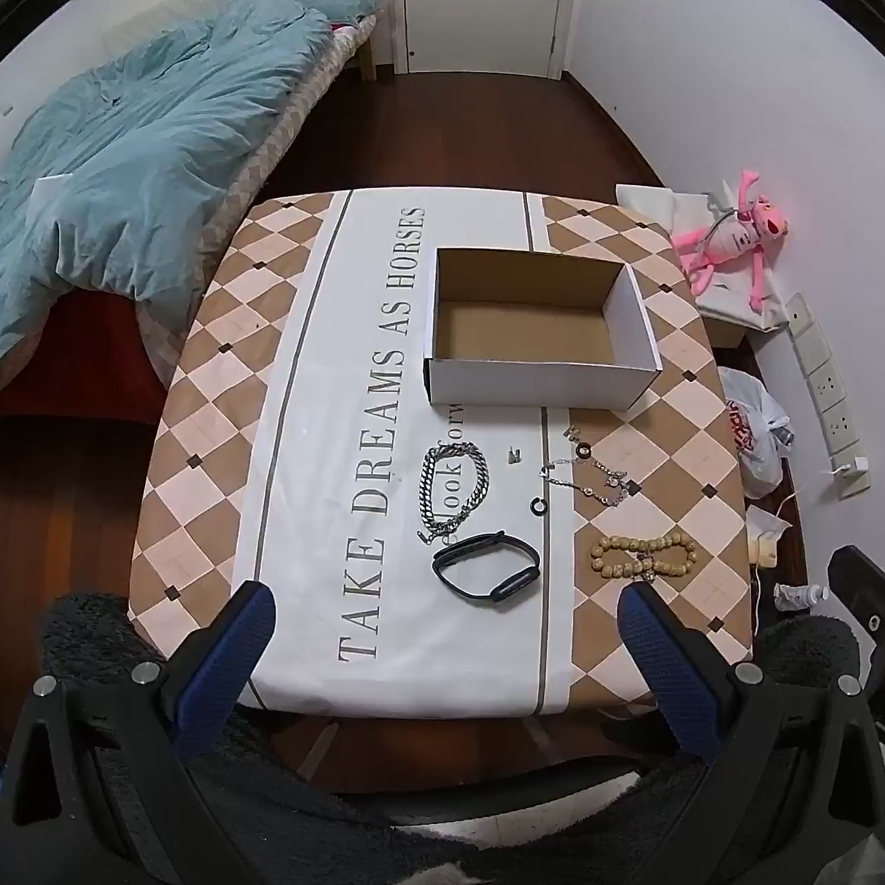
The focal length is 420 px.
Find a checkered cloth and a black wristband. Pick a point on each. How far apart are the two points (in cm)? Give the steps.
Checkered cloth: at (672, 444), depth: about 34.0 cm
Black wristband: at (465, 548), depth: about 30.7 cm
Offset in the image plane: about 20.9 cm
Depth offset = 34.0 - 30.7 = 3.3 cm
Distance = sqrt(offset in the image plane^2 + depth offset^2) = sqrt(20.9^2 + 3.3^2) = 21.2 cm
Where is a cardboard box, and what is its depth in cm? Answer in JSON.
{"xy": [517, 327], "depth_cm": 37.6}
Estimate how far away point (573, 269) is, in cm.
33.7
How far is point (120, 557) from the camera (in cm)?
74.1
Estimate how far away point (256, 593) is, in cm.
9.9
